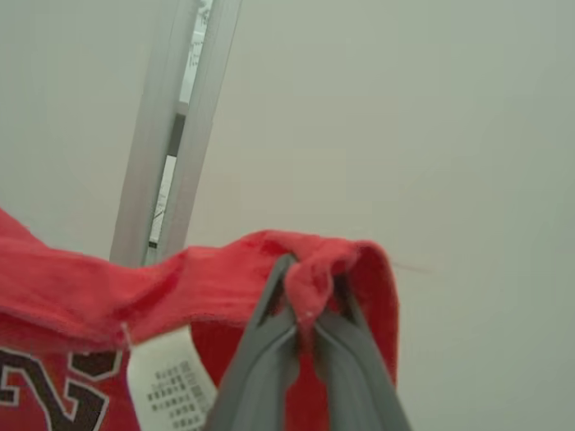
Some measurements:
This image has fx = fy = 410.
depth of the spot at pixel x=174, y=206 approx. 478 millimetres
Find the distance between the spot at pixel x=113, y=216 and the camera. approx. 480 millimetres
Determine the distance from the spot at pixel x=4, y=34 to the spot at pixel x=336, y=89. approx. 385 millimetres
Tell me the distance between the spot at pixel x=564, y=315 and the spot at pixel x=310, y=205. approx. 331 millimetres
